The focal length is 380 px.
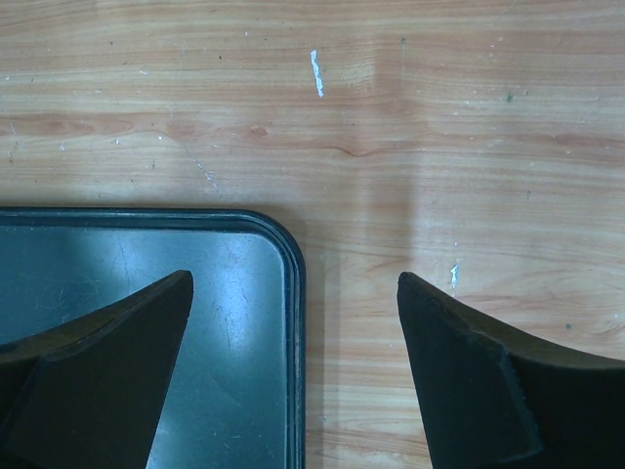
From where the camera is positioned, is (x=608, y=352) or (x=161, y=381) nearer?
(x=161, y=381)

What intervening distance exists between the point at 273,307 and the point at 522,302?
0.488ft

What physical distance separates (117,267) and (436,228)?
0.205 m

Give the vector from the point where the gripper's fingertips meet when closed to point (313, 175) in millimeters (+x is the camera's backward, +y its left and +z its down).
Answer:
(-78, -9, -53)

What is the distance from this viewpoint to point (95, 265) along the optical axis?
25.2 centimetres

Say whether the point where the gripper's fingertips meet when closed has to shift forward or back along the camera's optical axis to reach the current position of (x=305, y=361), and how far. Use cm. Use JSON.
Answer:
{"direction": "forward", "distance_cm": 7.2}

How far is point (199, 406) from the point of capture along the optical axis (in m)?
0.256

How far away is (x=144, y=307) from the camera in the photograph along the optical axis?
4.17 inches

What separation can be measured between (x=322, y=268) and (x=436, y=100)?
11.7 cm

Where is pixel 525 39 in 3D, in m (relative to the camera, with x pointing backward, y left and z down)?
(-0.202, -0.116, -0.103)

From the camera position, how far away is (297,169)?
8.96 inches

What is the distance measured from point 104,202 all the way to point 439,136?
0.701 feet

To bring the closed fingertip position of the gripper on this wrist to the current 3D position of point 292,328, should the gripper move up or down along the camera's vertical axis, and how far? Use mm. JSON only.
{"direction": "down", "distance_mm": 38}

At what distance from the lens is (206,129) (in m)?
0.231

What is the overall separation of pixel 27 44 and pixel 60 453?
0.874ft

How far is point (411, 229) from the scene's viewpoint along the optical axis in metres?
0.223

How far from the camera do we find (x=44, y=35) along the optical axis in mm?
237

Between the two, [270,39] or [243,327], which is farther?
[243,327]

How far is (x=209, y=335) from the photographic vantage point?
248 millimetres

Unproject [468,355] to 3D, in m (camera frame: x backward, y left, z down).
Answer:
(-0.085, -0.036, 0.028)

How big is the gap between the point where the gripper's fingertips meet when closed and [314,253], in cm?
8.5

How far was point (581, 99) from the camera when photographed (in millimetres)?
202

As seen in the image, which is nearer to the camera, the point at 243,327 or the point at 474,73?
the point at 474,73

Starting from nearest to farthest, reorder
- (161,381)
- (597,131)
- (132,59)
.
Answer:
(161,381) < (597,131) < (132,59)

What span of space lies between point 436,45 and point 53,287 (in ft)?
0.945

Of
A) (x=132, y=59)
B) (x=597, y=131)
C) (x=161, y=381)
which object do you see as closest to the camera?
(x=161, y=381)

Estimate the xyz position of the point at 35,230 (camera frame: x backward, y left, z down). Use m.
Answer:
(-0.254, 0.185, -0.001)
